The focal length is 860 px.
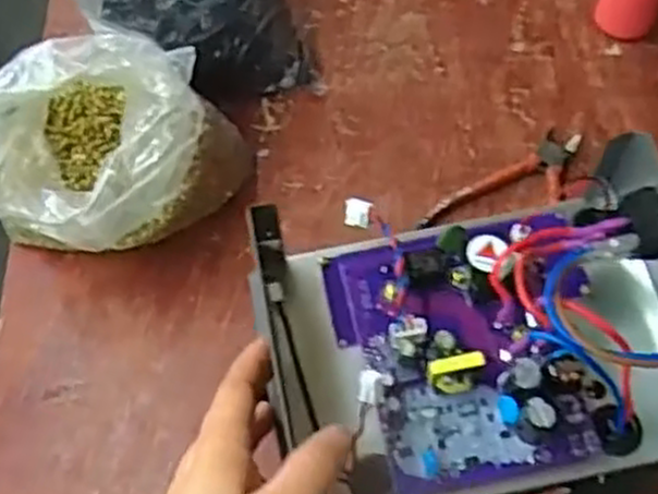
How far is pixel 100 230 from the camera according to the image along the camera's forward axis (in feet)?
1.803

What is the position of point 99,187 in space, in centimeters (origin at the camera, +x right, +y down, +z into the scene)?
(-14.5, -3.8, 54.3)

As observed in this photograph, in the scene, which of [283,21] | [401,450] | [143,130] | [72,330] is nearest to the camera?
[401,450]

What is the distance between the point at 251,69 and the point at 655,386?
0.383 meters

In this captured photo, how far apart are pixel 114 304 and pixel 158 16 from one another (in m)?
0.209

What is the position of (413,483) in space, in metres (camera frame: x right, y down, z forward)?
(0.040, 0.113, 0.410)

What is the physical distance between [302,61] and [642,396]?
0.382m

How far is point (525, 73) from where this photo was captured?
69.9 cm

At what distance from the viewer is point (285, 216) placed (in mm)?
649

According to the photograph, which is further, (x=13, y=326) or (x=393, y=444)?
(x=13, y=326)

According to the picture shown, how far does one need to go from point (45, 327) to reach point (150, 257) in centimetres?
9.1

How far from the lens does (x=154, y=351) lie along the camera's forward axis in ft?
1.977

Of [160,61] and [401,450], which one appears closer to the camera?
[401,450]

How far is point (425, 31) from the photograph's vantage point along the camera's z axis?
73.1 cm

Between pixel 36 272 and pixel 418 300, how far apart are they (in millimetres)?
319

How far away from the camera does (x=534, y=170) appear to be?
64.6 centimetres

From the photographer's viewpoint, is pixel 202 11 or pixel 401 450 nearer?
pixel 401 450

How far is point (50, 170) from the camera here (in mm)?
594

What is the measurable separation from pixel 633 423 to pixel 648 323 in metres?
0.066

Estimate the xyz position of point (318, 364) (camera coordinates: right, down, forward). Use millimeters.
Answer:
(-6, 62, 449)

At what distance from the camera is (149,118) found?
0.545m

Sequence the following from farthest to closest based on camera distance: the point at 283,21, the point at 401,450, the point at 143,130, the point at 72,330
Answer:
1. the point at 283,21
2. the point at 72,330
3. the point at 143,130
4. the point at 401,450

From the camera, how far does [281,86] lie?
0.694 meters
